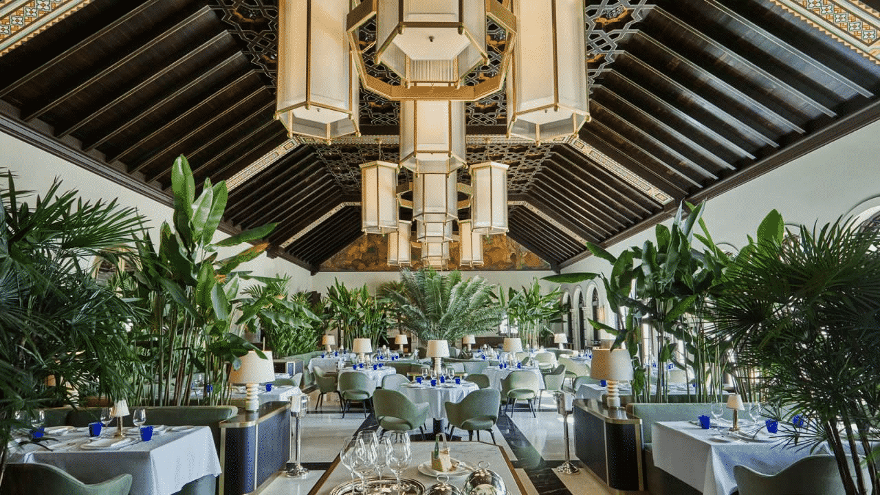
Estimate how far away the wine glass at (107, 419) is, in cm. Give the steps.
Edge pixels: (104, 407), (107, 427)
Real span ~ 14.8 cm
Apparent span = sqrt((107 - 104)**2 + (427 - 407)**2) = 20 px
Focal length ~ 570 px
Distance = focal length * real span / apparent span = 570 * 14.8 / 20 = 421.8 cm
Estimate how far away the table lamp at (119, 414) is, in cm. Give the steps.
Edge pixels: (120, 400), (122, 437)
Real span ~ 25.9 cm
Apparent span = sqrt((122 - 120)**2 + (437 - 400)**2) = 37 px
Distance = focal length * real span / apparent span = 570 * 25.9 / 37 = 399.0 cm
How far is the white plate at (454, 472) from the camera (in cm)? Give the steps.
Edge pixels: (418, 470), (473, 467)
Real span ~ 23.3 cm
Apparent span = sqrt((473 - 418)**2 + (470 - 467)**2) = 55 px
Distance = focal length * real span / apparent span = 570 * 23.3 / 55 = 241.5 cm
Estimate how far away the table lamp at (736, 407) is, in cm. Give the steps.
Edge pixels: (731, 393), (738, 430)
Real span ~ 27.4 cm
Apparent span = sqrt((738 - 731)**2 + (430 - 393)**2) = 38 px
Distance = focal length * real span / apparent span = 570 * 27.4 / 38 = 411.0 cm
